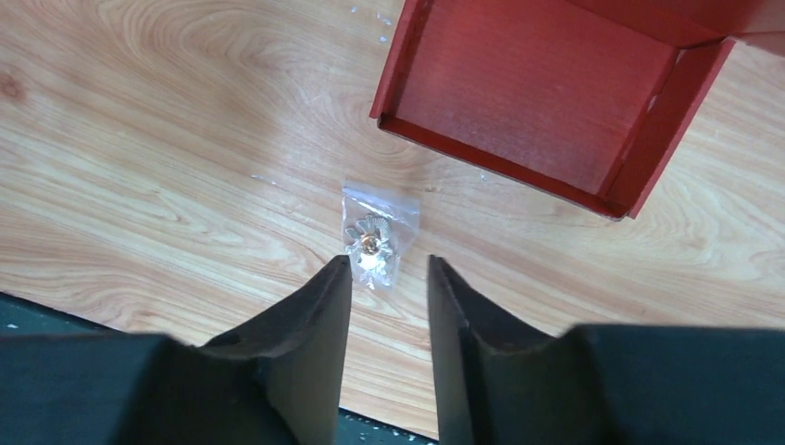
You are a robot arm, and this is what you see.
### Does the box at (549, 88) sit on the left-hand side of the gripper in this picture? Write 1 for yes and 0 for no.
0

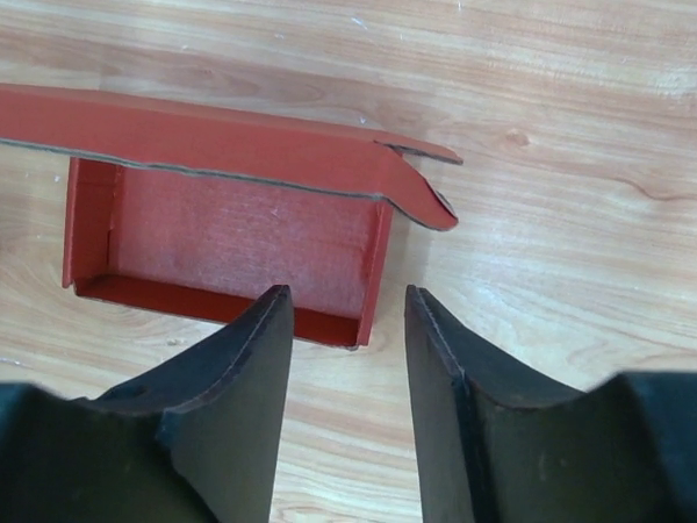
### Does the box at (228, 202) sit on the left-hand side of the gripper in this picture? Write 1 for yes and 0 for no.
1

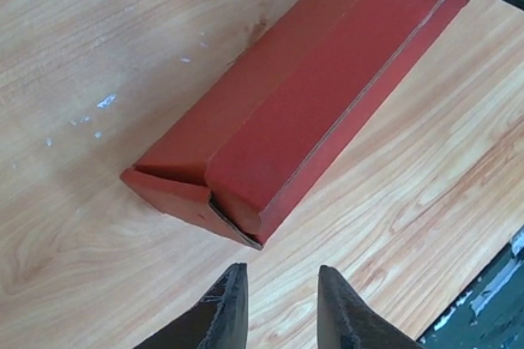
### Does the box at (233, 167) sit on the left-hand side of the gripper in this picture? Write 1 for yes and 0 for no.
1

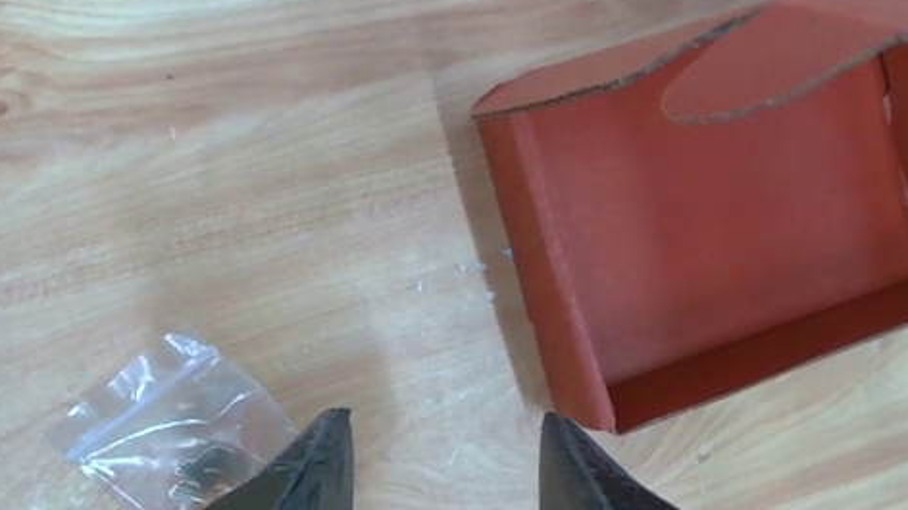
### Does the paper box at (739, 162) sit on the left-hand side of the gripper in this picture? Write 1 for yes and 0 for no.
0

